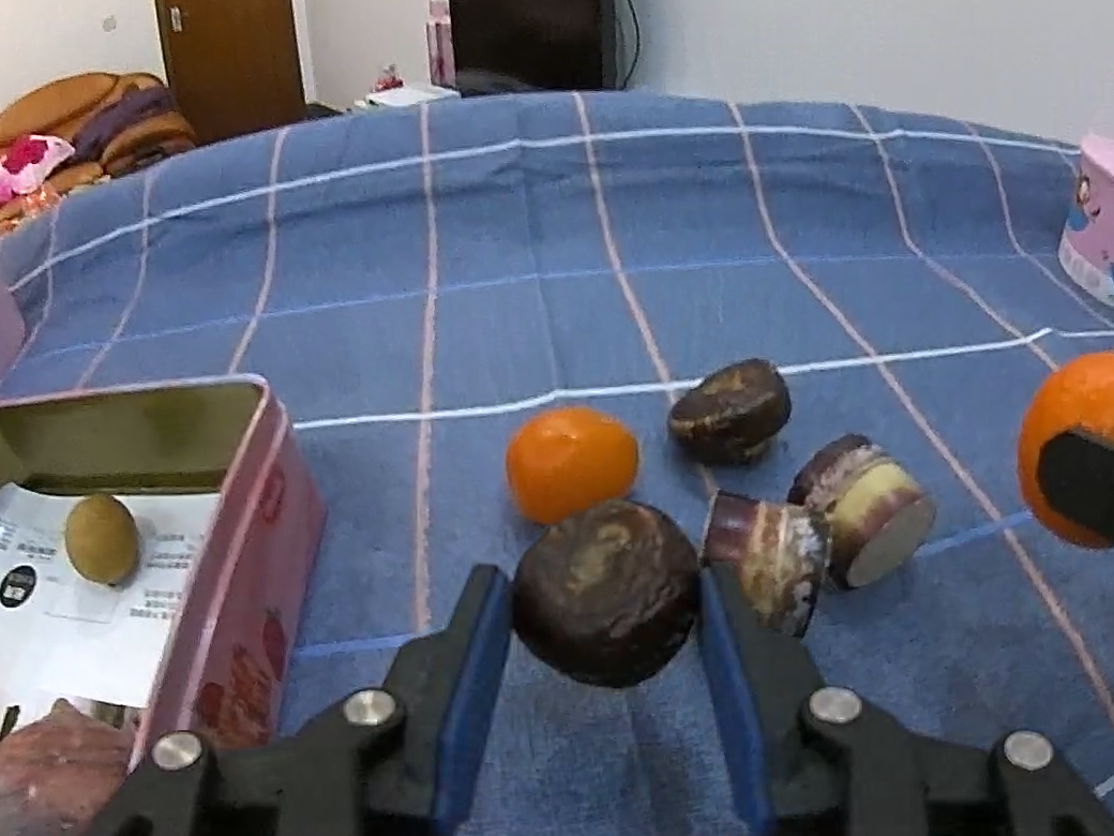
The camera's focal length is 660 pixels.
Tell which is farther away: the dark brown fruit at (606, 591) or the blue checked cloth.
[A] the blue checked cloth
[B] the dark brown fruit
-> [A]
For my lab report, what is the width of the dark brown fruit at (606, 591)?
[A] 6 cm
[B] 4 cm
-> [B]
